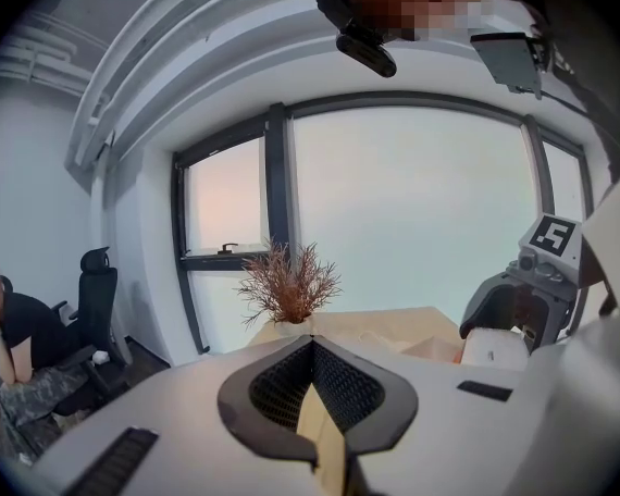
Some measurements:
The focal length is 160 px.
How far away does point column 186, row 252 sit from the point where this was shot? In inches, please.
42.9 inches

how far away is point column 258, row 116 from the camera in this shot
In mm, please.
816 millimeters

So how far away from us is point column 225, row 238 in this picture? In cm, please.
100.9 centimeters

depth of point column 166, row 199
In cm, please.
99.0 centimeters

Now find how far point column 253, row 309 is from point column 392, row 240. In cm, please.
92.4 centimeters

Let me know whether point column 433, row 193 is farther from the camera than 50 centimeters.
Yes

